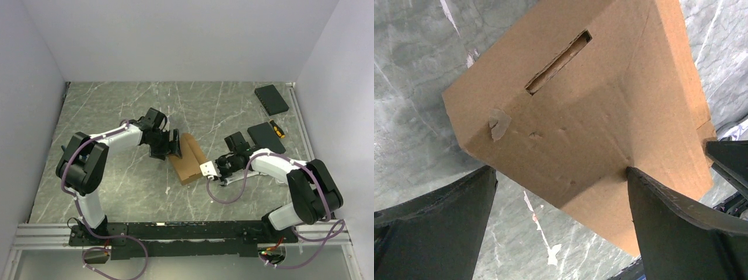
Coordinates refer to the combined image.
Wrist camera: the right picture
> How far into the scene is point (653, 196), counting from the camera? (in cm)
9.9 cm
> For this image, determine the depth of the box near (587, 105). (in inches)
4.2 in
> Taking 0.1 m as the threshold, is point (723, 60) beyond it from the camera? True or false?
true
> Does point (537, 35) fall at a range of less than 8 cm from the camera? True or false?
false
